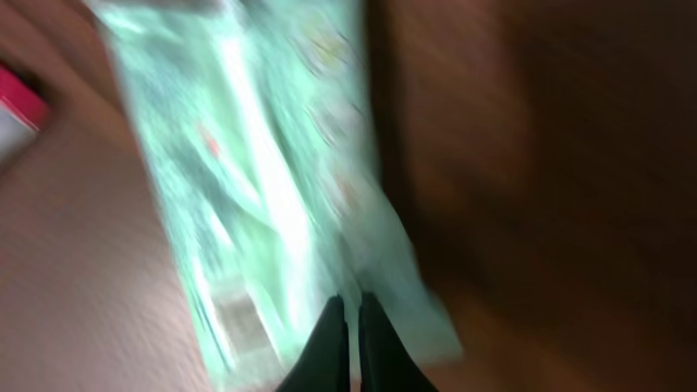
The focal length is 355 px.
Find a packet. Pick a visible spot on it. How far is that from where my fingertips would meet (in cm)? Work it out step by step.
Where the fingertips would meet: pixel (344, 323), depth ≈ 9.5 cm
Packet: pixel (251, 163), depth ≈ 12.3 cm
Forward = object depth - fingertip depth = 12.3 - 9.5 = 2.8 cm
Right of the fingertips ≈ -3.3 cm
Down from the fingertips ≈ -4.5 cm
Straight-line distance = sqrt(forward^2 + right^2 + down^2) = sqrt(2.8^2 + (-3.3)^2 + (-4.5)^2) = 6.2 cm
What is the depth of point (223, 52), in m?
0.124
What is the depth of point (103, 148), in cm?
12.7
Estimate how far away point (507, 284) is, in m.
0.123
